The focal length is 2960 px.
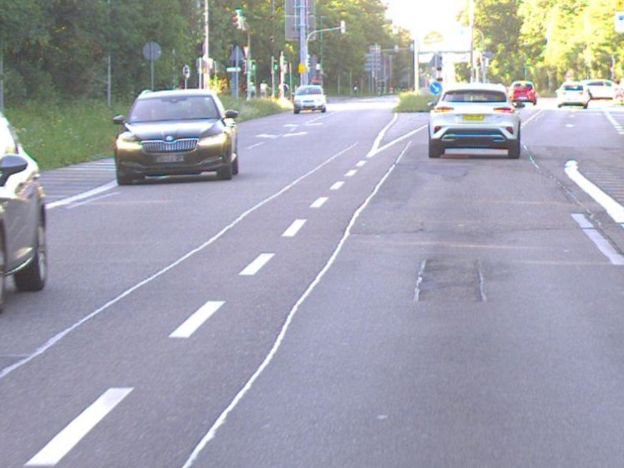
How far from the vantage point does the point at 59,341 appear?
700 inches

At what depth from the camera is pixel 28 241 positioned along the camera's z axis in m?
20.1

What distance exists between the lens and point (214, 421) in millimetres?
13356

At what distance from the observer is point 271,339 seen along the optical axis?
17606mm

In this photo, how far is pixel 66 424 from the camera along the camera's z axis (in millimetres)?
13259

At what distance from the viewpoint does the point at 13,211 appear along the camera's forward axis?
20.3 m

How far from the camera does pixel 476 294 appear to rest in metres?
21.5

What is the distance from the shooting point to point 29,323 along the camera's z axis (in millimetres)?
19034

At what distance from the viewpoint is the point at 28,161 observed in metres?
20.9
